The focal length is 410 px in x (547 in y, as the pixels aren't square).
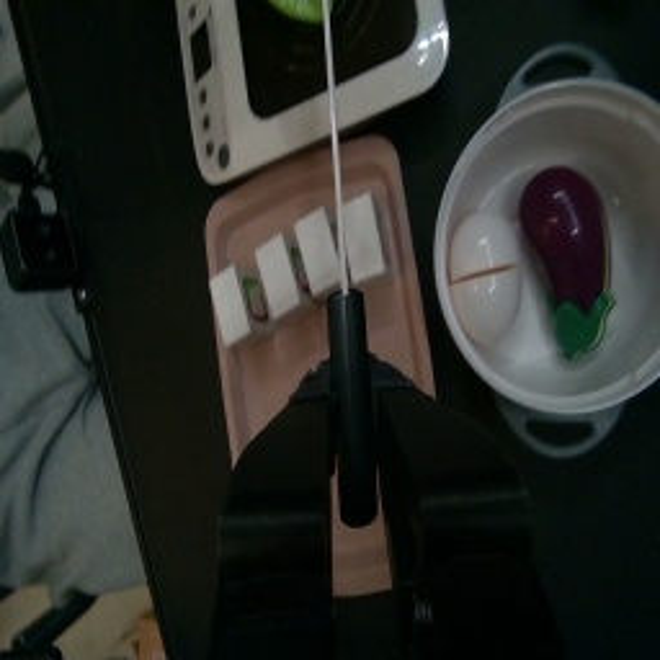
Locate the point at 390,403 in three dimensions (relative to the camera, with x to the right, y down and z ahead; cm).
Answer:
(1.5, 1.4, 10.3)

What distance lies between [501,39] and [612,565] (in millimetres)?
230

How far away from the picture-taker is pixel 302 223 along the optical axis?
0.237 m

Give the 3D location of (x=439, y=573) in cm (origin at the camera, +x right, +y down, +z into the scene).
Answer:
(1.9, 3.3, 7.2)

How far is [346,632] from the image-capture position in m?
0.264

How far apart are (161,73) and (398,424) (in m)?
0.320

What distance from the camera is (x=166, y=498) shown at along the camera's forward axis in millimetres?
313

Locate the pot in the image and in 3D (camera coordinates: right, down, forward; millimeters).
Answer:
(550,259), at (110, -26, 204)

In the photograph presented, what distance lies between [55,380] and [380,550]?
0.476 meters

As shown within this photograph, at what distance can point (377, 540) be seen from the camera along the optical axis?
25.5cm

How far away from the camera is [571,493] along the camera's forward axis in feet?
0.725

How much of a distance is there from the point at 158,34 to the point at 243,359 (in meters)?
0.210

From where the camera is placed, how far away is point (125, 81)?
333 millimetres

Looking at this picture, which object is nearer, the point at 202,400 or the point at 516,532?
the point at 516,532

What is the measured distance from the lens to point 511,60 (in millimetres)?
235

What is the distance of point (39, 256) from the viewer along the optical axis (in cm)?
31.3

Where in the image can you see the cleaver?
[339,181]

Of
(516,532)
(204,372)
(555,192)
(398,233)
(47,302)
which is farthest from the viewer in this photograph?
(47,302)

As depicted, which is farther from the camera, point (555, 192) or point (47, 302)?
point (47, 302)
